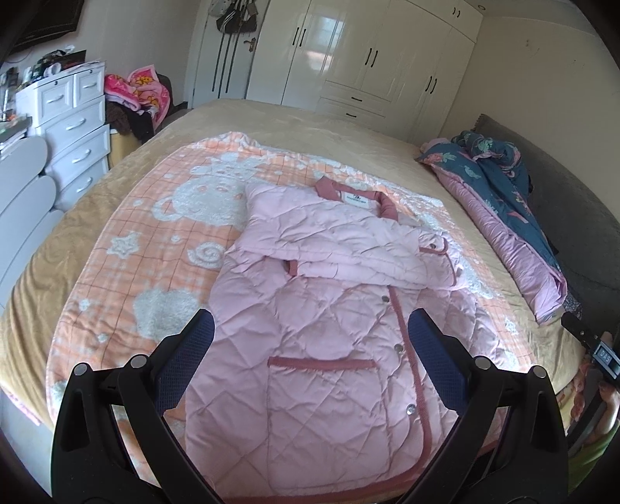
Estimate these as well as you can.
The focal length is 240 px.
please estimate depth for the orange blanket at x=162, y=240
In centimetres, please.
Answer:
37
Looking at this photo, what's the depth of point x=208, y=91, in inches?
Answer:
98
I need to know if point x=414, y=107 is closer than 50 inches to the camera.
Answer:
No
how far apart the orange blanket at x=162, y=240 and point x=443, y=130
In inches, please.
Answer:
127
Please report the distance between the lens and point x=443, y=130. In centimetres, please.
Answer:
246
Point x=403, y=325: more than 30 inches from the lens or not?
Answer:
No
